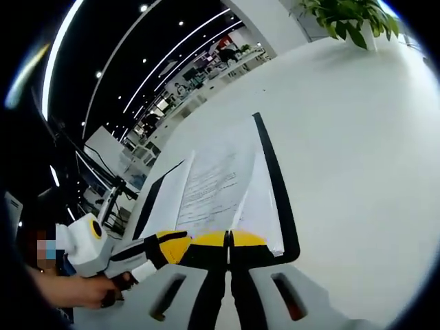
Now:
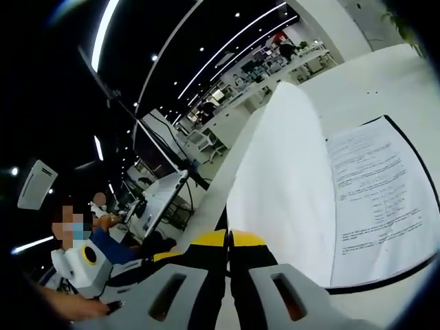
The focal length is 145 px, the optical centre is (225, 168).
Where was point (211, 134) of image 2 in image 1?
[154, 147]
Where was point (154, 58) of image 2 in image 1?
[98, 75]
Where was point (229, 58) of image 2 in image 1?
[172, 66]
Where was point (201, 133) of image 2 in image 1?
[144, 147]
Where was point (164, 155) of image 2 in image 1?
[97, 178]
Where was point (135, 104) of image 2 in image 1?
[83, 124]
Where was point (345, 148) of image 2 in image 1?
[204, 155]
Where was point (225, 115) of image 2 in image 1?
[164, 126]
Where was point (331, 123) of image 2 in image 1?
[212, 132]
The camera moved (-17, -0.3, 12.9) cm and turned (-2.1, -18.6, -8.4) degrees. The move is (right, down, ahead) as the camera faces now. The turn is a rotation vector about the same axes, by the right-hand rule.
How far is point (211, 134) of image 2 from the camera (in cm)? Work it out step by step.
In image 1: (154, 147)
Lens distortion: too large to triangulate
Estimated depth ≈ 316.4 cm
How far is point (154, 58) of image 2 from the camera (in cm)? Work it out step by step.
In image 1: (98, 75)
Lens distortion: too large to triangulate
Estimated depth ≈ 199.9 cm
